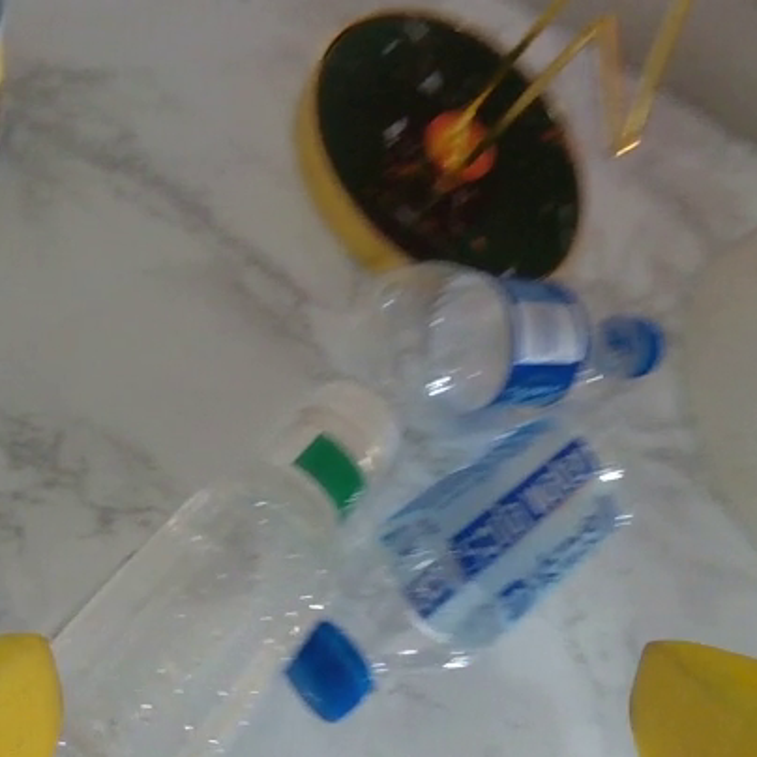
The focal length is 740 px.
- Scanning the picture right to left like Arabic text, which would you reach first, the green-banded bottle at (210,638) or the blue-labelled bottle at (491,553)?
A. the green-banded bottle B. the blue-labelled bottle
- B
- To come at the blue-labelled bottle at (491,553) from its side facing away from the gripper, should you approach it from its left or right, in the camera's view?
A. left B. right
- B
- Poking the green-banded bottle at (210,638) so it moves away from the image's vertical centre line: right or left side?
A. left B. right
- B
